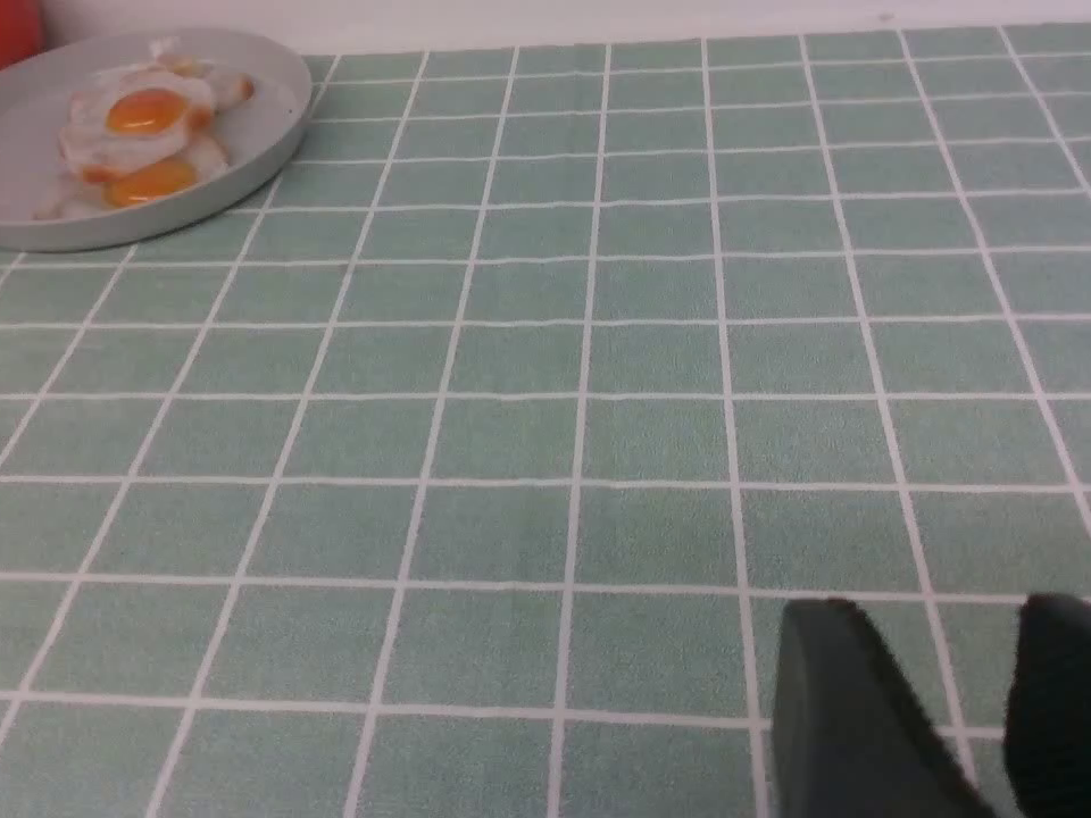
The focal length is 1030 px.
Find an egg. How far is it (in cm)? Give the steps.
Location: (140, 115)
Edge pixels: (59, 147), (209, 85)
Size in the image = sqrt((209 - 59)**2 + (147 - 85)**2) = 162 px
Actual size ~ 7.5 cm
Depth = focal length * actual size / size in the image = 1030 * 7.5 / 162 = 47.7 cm
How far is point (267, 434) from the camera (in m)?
0.345
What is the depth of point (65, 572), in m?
0.309
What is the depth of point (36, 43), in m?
0.544
